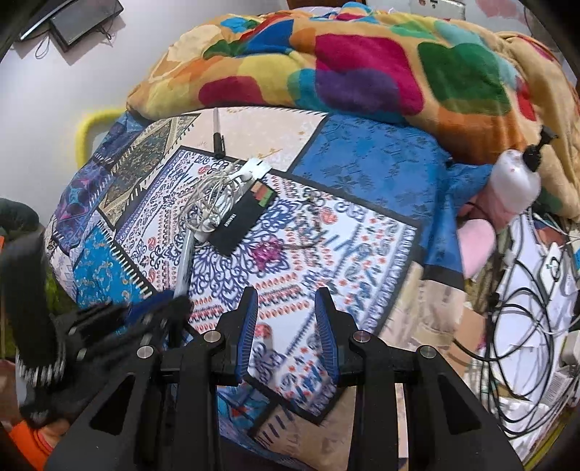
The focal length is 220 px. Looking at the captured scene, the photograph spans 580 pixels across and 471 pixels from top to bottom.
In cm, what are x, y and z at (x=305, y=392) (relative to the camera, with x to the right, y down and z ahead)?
(1.6, 11.0, 13.4)

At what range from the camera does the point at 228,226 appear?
7.66 inches

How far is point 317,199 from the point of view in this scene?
0.194 metres

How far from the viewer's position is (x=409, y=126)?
0.727 feet

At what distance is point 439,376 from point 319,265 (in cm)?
12.5

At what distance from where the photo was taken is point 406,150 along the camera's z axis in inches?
7.52

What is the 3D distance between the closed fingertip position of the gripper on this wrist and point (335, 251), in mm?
65

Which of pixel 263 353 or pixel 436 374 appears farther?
pixel 263 353

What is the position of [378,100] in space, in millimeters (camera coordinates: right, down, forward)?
(120, -177, 223)

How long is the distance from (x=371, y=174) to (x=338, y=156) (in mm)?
39

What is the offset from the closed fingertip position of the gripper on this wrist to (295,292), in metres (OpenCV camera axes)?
(0.008, 0.004, 0.038)

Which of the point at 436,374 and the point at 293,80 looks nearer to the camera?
the point at 436,374

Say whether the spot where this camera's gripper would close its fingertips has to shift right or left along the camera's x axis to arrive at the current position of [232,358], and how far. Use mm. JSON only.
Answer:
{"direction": "left", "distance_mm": 18}

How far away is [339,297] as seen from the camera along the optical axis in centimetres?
15.7

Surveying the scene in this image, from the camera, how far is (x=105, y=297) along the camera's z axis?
22.4 cm

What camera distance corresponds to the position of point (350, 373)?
0.211 feet

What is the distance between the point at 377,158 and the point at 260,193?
119 millimetres

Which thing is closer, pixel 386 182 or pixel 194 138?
pixel 386 182

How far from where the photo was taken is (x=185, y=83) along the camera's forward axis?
1.138 ft

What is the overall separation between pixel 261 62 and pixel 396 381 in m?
0.428

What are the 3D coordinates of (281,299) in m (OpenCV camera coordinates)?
(-0.002, 0.045, 0.168)

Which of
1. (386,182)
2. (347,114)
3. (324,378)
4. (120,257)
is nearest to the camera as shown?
(324,378)

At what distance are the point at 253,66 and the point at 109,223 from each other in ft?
1.165

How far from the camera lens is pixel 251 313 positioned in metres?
0.097

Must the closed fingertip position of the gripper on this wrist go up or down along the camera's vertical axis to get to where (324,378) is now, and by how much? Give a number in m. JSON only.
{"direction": "down", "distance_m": 0.062}

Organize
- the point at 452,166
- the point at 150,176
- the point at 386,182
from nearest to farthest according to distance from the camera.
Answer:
the point at 386,182 → the point at 452,166 → the point at 150,176

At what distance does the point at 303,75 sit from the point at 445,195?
0.838 ft
